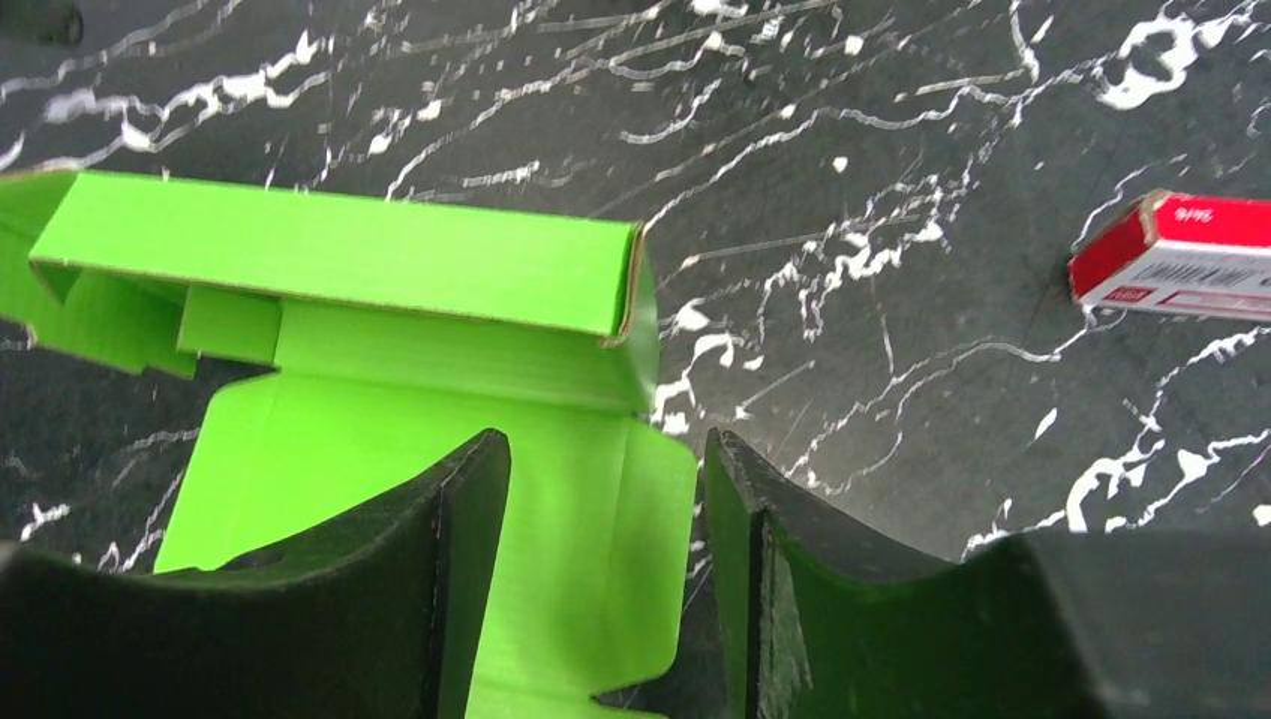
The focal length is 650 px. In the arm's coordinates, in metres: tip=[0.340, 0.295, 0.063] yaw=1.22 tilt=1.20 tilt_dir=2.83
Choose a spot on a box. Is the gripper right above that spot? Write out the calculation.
Box: at (1175, 258)
Spot straight below the gripper: (623, 474)
Gap right in the picture ≈ 0.147 m
Gap up in the picture ≈ 0.047 m
Picture right, in the arm's axes = (cos(yaw), sin(yaw)) = (cos(1.22), sin(1.22)) = (0.344, 0.939)
Picture up, in the arm's axes = (-sin(yaw), cos(yaw)) = (-0.939, 0.344)
Move = gap right · picture right + gap up · picture up = 0.147 · (0.344, 0.939) + 0.047 · (-0.939, 0.344) = (0.006, 0.154) m
New position = tip + move = (0.340, 0.295) + (0.006, 0.154) = (0.346, 0.449) m
Length of the move = √(0.006² + 0.154²) = 0.154 m
Lined up (within 0.02 m)? 0.154 ≥ 0.02, so no
